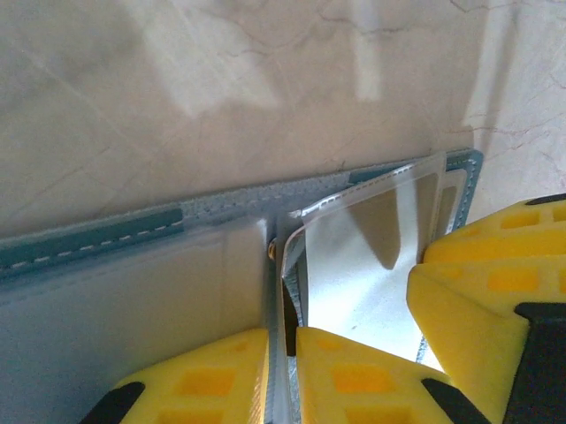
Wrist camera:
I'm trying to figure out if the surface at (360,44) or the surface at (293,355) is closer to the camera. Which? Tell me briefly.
Pretty sure it's the surface at (360,44).
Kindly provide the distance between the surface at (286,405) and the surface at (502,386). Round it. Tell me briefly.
Roughly 6 cm in a straight line.
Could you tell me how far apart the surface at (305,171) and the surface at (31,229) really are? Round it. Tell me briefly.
Somewhere around 5 cm.
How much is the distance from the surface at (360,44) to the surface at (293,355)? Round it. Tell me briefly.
It's about 8 cm.
